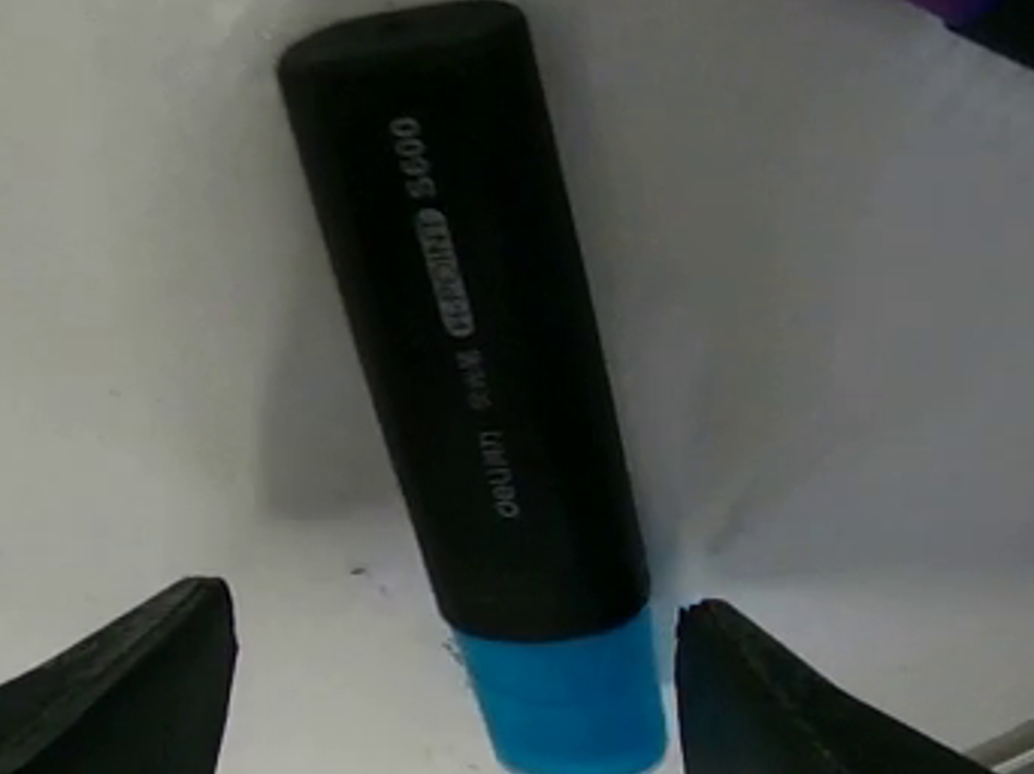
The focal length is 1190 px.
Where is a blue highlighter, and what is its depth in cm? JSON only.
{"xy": [418, 116], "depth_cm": 10.6}
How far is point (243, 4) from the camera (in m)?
0.112
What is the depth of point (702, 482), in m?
0.146
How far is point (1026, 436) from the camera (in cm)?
13.5
